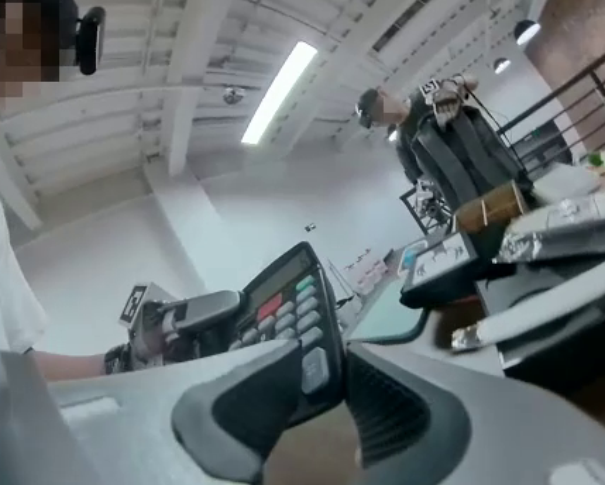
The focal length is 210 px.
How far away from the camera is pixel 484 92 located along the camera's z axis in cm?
360.1

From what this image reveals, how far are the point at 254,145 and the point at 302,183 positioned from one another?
1055 mm

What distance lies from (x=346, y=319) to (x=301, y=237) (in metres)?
1.390

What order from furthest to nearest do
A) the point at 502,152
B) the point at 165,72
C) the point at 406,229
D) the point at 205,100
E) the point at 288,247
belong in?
1. the point at 406,229
2. the point at 288,247
3. the point at 205,100
4. the point at 165,72
5. the point at 502,152

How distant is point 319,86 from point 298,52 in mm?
1374

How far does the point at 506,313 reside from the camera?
6.51 inches

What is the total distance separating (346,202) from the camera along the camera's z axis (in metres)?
4.132

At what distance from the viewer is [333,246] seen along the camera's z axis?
355.3 cm

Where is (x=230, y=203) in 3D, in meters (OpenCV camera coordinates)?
(-1.004, -0.536, 2.897)

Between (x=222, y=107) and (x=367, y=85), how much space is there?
2778mm

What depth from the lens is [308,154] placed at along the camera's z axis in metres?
4.094

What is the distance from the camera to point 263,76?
2.129 m

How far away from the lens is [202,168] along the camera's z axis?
2.792 m

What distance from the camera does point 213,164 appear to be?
290.5 centimetres

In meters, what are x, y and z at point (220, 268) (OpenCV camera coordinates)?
(-0.885, 0.281, 2.248)

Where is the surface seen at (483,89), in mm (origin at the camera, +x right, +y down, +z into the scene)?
(4496, -3937, 3588)

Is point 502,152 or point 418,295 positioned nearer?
point 418,295

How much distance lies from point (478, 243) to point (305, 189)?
11.546 feet

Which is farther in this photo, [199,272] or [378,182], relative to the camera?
[378,182]

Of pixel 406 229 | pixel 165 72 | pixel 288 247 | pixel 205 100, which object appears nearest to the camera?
pixel 165 72

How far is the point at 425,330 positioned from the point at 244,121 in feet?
10.548

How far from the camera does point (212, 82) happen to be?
72.08 inches

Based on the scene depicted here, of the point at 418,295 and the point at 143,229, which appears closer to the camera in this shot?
the point at 418,295
